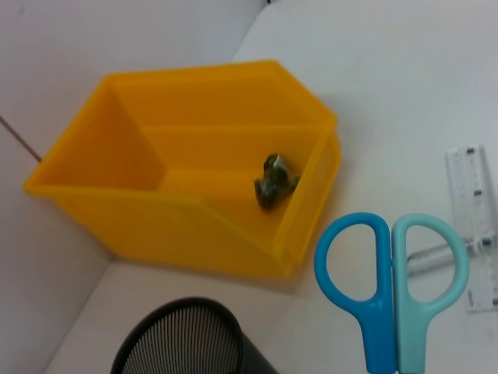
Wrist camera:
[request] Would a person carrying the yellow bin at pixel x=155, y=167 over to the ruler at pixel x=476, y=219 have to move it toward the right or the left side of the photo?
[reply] Right
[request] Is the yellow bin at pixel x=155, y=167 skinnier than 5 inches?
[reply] No
